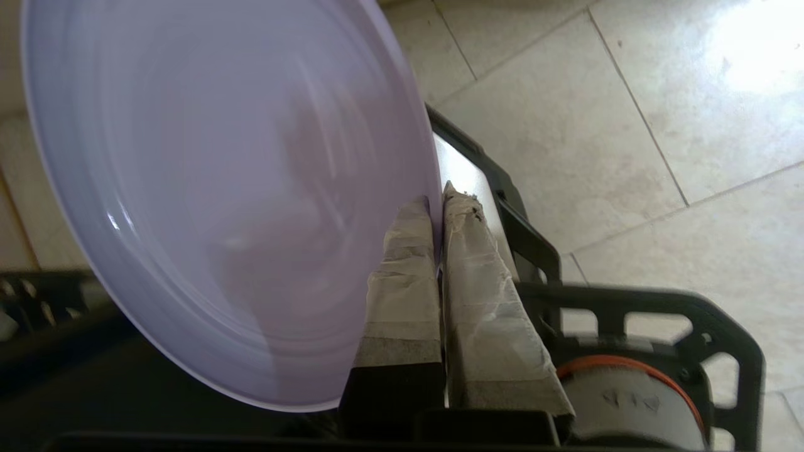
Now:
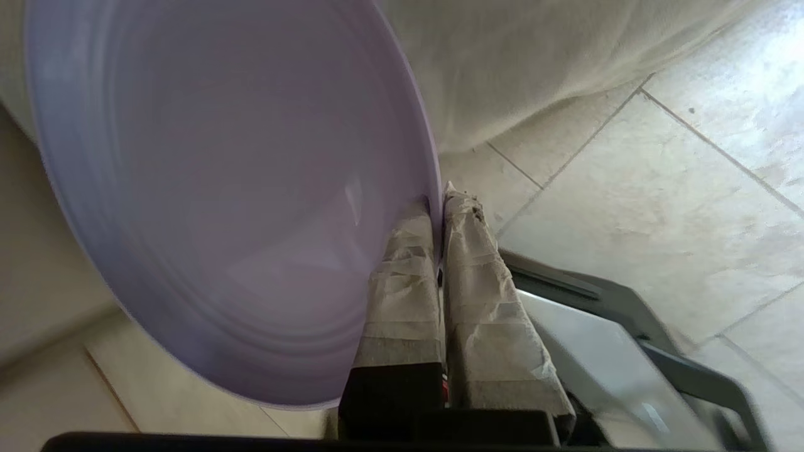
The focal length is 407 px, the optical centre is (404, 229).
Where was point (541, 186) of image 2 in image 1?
[476, 77]
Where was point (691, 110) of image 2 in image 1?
[619, 43]
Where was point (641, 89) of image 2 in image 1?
[587, 9]
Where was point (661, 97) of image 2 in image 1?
[600, 22]
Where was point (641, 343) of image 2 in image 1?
[497, 198]
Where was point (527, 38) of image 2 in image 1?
out of view
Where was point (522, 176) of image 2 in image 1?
[464, 62]
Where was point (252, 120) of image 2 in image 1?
out of view
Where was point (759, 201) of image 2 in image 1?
[640, 143]
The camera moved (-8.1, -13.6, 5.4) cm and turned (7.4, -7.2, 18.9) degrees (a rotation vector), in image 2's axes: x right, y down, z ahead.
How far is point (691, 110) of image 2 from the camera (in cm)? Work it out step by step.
In image 1: (619, 43)
Lens distortion: small
Corrected for the turn = (619, 43) rotated by (-7.4, 7.2, -18.9) degrees = (606, 26)
Disparity in x = 606 − 691 = -85 px
Pixels from centre = 606 − 404 = 202 px
Depth = (focal length × move right − pixels from centre × move ahead) / disparity = (407 × (-8.1) − 202 × 5.4) / (-85) = (-3296.7 − 1090.8) / (-85) = -4387.5 / (-85) = 51.6 cm
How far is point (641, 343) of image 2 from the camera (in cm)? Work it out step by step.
In image 1: (497, 198)
Lens distortion: small
Corrected for the turn = (497, 198) rotated by (-7.4, 7.2, -18.9) degrees = (544, 212)
Disparity in y = 212 − 343 = -131 px
Pixels from centre = 212 − 229 = -17 px
Depth = (focal length × move down − pixels from centre × move ahead) / disparity = (407 × (-13.6) − (-17) × 5.4) / (-131) = (-5535.2 − (-91.8)) / (-131) = -5443.4 / (-131) = 41.6 cm
